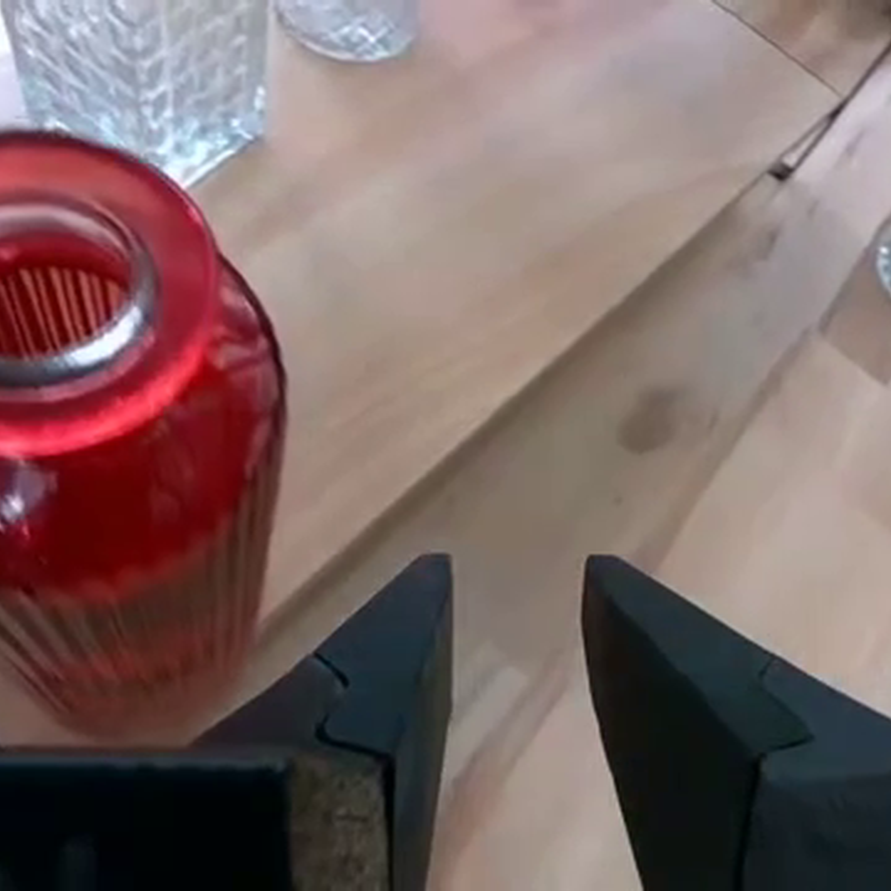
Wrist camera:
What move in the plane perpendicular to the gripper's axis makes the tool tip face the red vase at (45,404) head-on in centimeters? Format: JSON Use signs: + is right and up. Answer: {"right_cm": -5.0, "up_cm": 3.3}
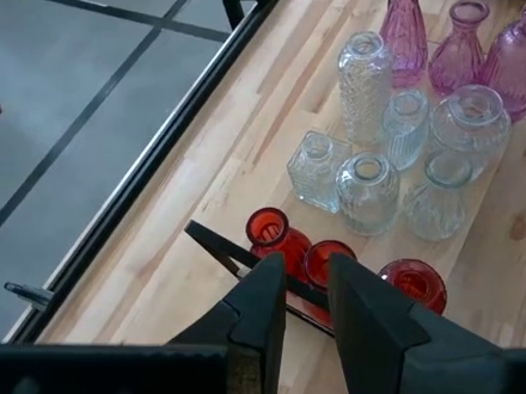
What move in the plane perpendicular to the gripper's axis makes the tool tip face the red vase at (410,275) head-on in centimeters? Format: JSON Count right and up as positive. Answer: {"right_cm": 8.2, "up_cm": -8.3}
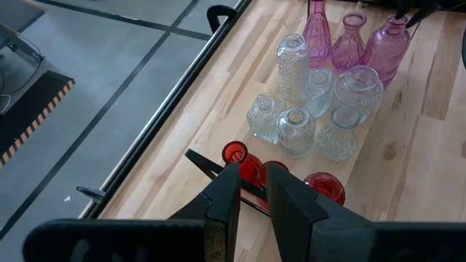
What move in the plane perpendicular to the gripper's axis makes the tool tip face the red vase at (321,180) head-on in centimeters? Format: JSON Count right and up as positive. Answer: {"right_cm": 8.8, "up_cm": -8.6}
